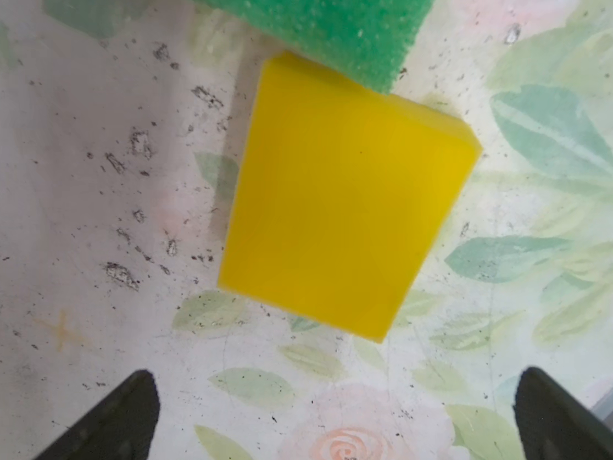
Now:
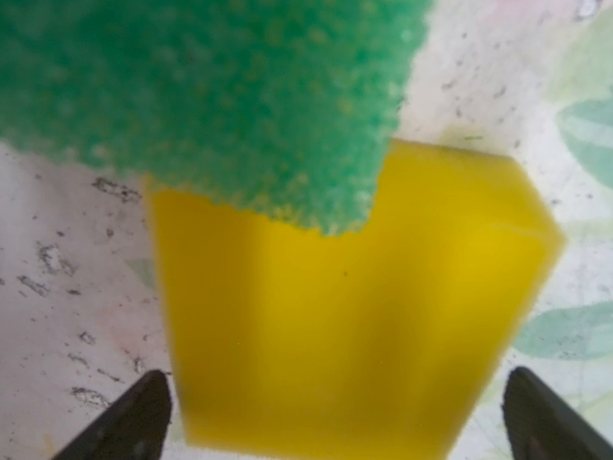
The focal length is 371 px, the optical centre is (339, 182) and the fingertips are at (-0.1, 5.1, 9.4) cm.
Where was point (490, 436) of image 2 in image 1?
[424, 348]
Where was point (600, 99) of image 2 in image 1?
[514, 92]
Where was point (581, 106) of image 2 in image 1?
[504, 95]
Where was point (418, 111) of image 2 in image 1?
[412, 80]
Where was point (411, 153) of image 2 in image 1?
[405, 103]
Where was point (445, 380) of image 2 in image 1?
[400, 250]
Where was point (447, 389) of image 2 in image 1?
[400, 260]
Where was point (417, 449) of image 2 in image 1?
[374, 314]
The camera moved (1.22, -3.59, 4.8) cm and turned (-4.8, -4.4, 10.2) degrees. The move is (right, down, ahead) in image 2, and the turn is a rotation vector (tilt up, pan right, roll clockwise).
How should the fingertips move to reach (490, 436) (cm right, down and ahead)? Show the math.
Match in image 1: (424, 348)
Lens distortion: small
With the camera's turn undone = (424, 348) rotated by (4.8, 4.4, -10.2) degrees = (477, 296)
Parallax in y = 296 - 436 = -140 px
Pixels from centre = 296 - 182 = 114 px
Depth = (focal length × move down - pixels from centre × move ahead) / parallax = (371 × (-3.59) - 114 × 4.8) / (-140) = (-1331.89 - 547.2) / (-140) = -1879.09 / (-140) = 13.4 cm
Right of the camera ≈ 5.5 cm
Down from the camera ≈ 8.6 cm
Offset = (right, down, depth) - fingertips = (5.5, 8.6, 13.4) - (-0.1, 5.1, 9.4) = (5.6, 3.5, 4.0) cm
If I closed now, would that point be between the fingertips? no
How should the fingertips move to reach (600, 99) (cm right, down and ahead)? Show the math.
Match in image 1: (514, 92)
Lens distortion: small
With the camera's turn undone = (514, 92) rotated by (4.8, 4.4, -10.2) degrees = (533, 20)
Parallax in y = 20 - 99 = -79 px
Pixels from centre = 20 - 182 = -162 px
Depth = (focal length × move down - pixels from centre × move ahead) / parallax = (371 × (-3.59) - (-162) × 4.8) / (-79) = (-1331.89 - (-777.6)) / (-79) = -554.29 / (-79) = 7.0 cm
Right of the camera = (x - centre x) × depth / focal length = (600 - 339) × 7.0 / 371 = 4.9 cm
Down from the camera = (y - centre y) × depth / focal length = (99 - 182) × 7.0 / 371 = -1.6 cm
Offset = (right, down, depth) - fingertips = (4.9, -1.6, 7.0) - (-0.1, 5.1, 9.4) = (5.0, -6.7, -2.4) cm
If I closed now, would that point be between the fingertips? no
